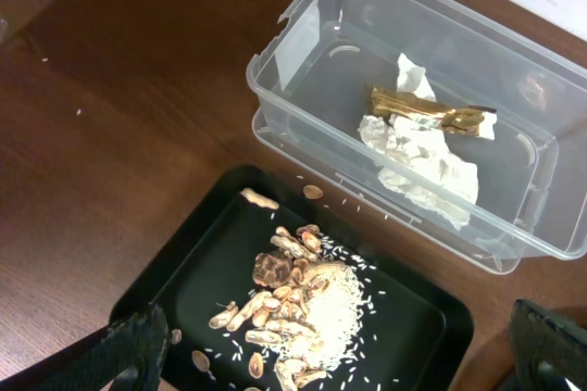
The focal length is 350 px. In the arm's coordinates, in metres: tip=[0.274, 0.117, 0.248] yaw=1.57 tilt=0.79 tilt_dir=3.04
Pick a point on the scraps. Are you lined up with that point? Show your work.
Scraps: pixel (308, 310)
Going straight down, the gripper lands at: (311, 317)
Offset right in the image ≈ -0.003 m
Offset up in the image ≈ 0.007 m
Image right, in the arm's axes = (cos(yaw), sin(yaw)) = (cos(1.57), sin(1.57)) = (0.001, 1.000)
Image up, in the arm's axes = (-sin(yaw), cos(yaw)) = (-1.000, 0.001)
Move = offset right · image right + offset up · image up = -0.003 · (0.001, 1.000) + 0.007 · (-1.000, 0.001) = (-0.007, -0.003) m
Target = tip + move = (0.274, 0.117) + (-0.007, -0.003) = (0.267, 0.114) m
Distance to move = √((-0.007)² + (-0.003)²) = 0.008 m
Lined up (within 0.02 m)? 0.008 < 0.02, so yes
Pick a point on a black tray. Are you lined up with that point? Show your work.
Black tray: pixel (188, 250)
Going straight down, the gripper lands at: (311, 317)
Offset right in the image ≈ -0.119 m
Offset up in the image ≈ 0.060 m
Image right, in the arm's axes = (cos(yaw), sin(yaw)) = (cos(1.57), sin(1.57)) = (0.001, 1.000)
Image up, in the arm's axes = (-sin(yaw), cos(yaw)) = (-1.000, 0.001)
Move = offset right · image right + offset up · image up = -0.119 · (0.001, 1.000) + 0.060 · (-1.000, 0.001) = (-0.060, -0.119) m
Target = tip + move = (0.274, 0.117) + (-0.060, -0.119) = (0.214, -0.002) m
Distance to move = √((-0.060)² + (-0.119)²) = 0.133 m
Lined up (within 0.02 m)? 0.133 ≥ 0.02, so no
